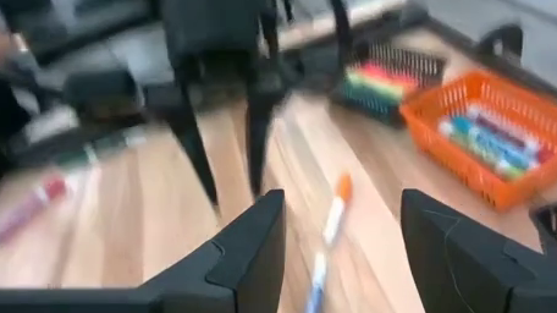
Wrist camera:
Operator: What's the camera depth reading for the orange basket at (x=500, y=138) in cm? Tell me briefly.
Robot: Looks like 41.3 centimeters.
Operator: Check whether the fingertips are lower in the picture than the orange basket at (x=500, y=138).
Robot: Yes.
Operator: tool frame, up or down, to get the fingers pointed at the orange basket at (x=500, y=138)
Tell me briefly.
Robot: It's down.
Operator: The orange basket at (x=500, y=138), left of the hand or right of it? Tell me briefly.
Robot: The orange basket at (x=500, y=138)? right.
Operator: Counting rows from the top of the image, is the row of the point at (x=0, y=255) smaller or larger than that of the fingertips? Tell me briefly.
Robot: The row number is larger for the point at (x=0, y=255).
